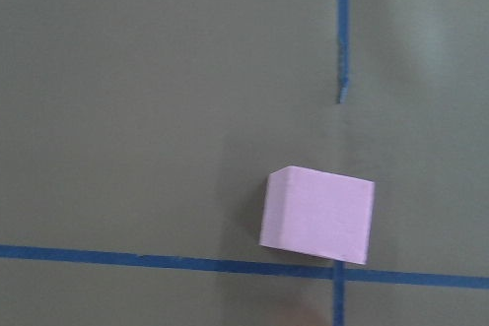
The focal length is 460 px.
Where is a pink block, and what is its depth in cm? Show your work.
Pixel: (318, 212)
Edge pixels: (265, 204), (370, 222)
Size in the image = √((370 - 265)² + (222 - 204)²) = 107 px
Actual size ≈ 7.9 cm
Depth = focal length · actual size / size in the image = 460 · 7.9 / 107 = 34.0 cm
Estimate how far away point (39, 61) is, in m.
0.37
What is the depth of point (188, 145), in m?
0.38
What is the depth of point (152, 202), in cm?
37.1
